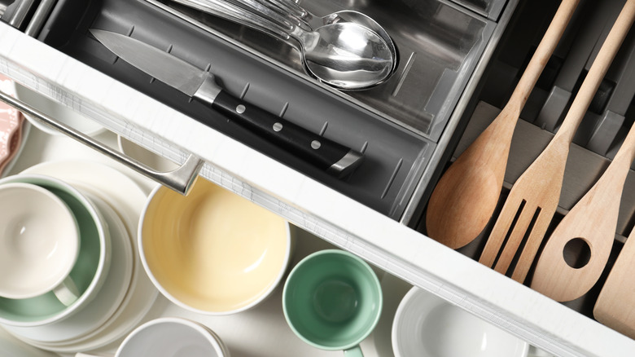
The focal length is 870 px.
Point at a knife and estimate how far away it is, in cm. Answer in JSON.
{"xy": [231, 104], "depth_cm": 67.6}
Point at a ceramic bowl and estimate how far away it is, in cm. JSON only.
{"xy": [212, 249], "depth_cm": 82.9}
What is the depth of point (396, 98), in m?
0.709
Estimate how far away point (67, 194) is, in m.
0.802
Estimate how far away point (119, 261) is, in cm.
81.3
